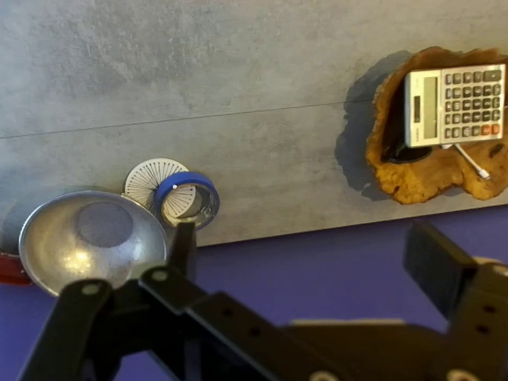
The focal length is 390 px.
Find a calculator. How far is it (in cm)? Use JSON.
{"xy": [453, 94], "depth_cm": 52.6}
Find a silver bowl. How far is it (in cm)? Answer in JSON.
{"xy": [91, 234], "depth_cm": 59.9}
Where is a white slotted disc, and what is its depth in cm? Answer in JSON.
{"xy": [152, 171], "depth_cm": 56.7}
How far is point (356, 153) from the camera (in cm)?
60.8
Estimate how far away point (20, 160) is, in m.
0.537
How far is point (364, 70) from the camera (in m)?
0.542
